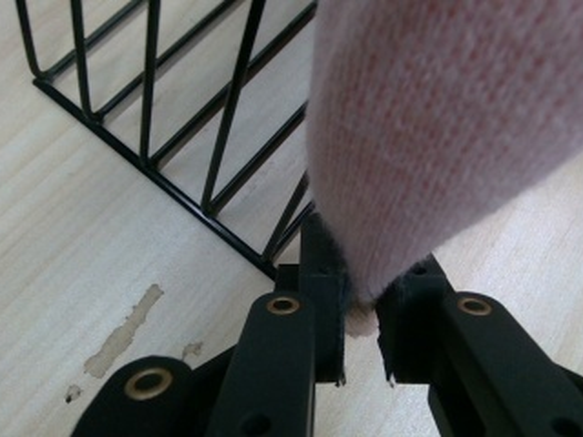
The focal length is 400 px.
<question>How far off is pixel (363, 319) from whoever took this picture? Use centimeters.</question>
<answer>About 9.5 cm.</answer>
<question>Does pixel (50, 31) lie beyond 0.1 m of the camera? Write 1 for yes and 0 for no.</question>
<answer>1</answer>
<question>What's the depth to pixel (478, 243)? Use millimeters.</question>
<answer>Close to 167 mm.</answer>
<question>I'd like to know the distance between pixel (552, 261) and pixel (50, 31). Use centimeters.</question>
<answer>Best guess: 25.1 cm.</answer>
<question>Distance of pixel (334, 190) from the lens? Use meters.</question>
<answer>About 0.076 m from the camera.</answer>
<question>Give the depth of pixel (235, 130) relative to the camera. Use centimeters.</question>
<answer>Looks like 17.8 cm.</answer>
